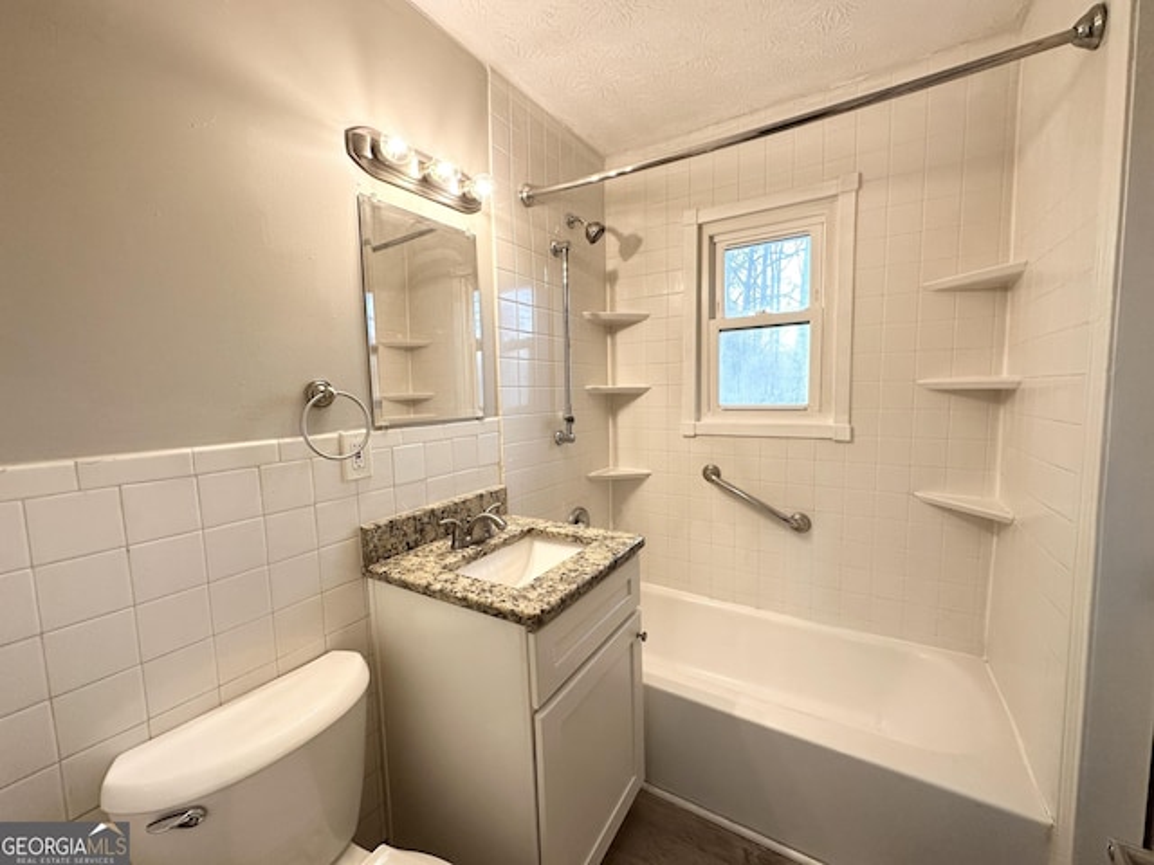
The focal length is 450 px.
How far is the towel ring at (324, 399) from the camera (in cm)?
105.9
